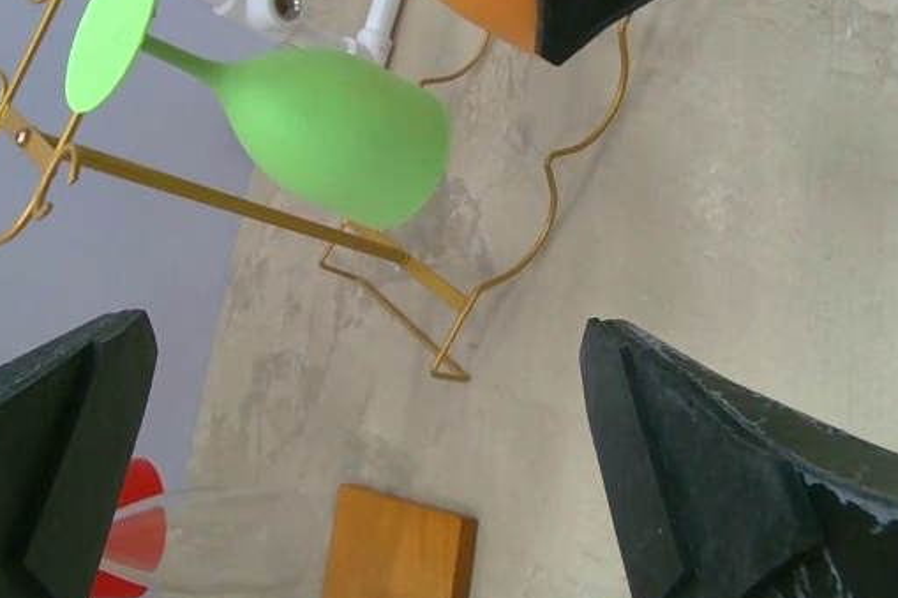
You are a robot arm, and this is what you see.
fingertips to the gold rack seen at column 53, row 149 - 24.8 centimeters
